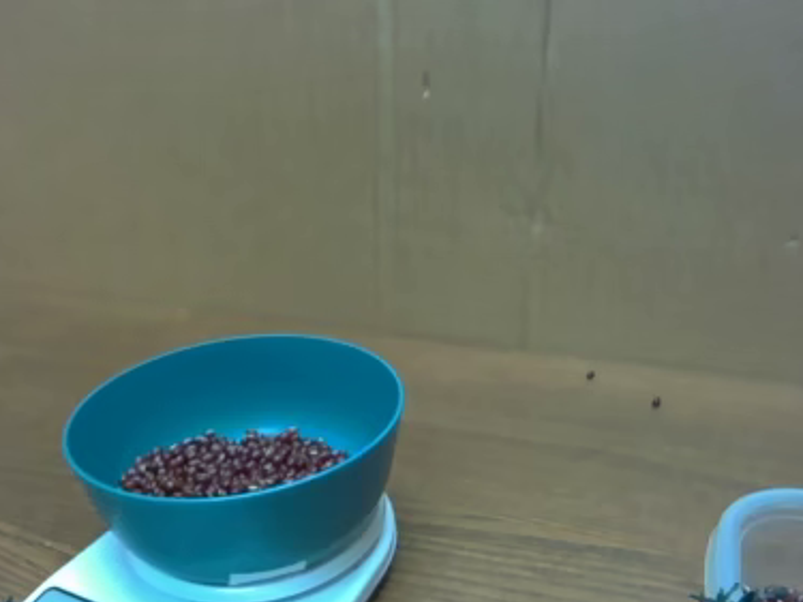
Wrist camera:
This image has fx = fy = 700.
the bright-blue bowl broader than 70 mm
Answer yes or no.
yes
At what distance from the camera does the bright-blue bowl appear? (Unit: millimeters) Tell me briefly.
About 429 mm.
